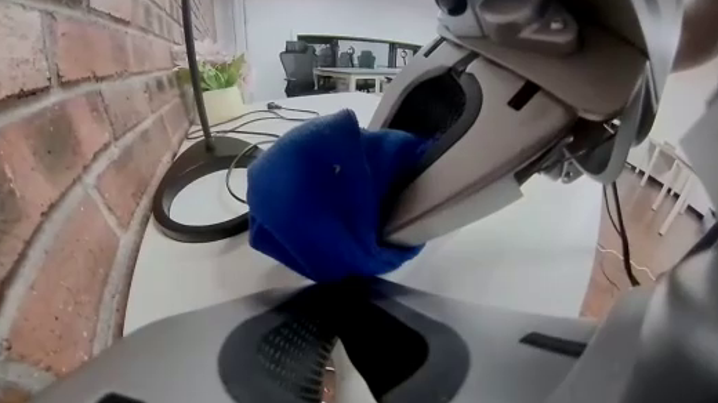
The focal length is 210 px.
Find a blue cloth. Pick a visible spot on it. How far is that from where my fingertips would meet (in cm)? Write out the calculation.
Where the fingertips would meet: pixel (350, 269), depth ≈ 11.0 cm
Blue cloth: pixel (316, 188), depth ≈ 7.6 cm
Forward = object depth - fingertip depth = 7.6 - 11.0 = -3.4 cm
Right of the fingertips ≈ -1.5 cm
Down from the fingertips ≈ -4.8 cm
Straight-line distance = √(forward² + right² + down²) = √((-3.4)² + (-1.5)² + (-4.8)²) = 6.1 cm
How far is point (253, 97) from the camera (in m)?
3.310
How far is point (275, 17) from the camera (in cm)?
286.3
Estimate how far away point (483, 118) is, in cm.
6.4
